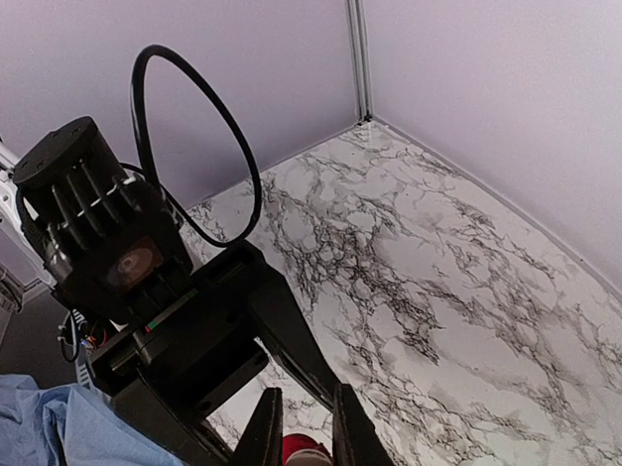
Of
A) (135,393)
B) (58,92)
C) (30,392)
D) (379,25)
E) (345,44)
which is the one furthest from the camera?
(345,44)

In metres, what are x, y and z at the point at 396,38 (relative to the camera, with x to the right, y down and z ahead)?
(0.192, -0.431, 0.659)

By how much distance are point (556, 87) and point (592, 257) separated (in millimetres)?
301

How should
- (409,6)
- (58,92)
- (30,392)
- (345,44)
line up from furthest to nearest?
(345,44) → (409,6) → (58,92) → (30,392)

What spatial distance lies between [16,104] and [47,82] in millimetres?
75

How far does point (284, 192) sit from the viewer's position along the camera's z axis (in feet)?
2.314

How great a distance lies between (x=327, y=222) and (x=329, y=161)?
0.189 meters

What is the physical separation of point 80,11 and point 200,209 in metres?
0.481

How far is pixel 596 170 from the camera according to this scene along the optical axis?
40.4cm

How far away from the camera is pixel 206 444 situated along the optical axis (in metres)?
0.123

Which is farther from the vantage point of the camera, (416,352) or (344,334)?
(344,334)

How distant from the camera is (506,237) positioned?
1.767ft

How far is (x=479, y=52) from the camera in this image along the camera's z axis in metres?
0.502

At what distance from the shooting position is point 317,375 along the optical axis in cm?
12.7

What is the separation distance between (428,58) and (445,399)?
24.55 inches

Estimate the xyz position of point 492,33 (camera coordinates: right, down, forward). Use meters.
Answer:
(0.309, -0.335, 0.454)

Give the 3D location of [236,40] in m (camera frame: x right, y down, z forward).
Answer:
(-0.152, -0.398, 0.619)

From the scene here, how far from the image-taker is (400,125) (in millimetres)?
813

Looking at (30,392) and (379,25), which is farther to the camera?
(379,25)

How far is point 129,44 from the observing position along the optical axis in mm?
507

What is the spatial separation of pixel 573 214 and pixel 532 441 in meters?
0.383

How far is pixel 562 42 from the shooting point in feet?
1.153

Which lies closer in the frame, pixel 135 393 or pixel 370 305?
pixel 135 393
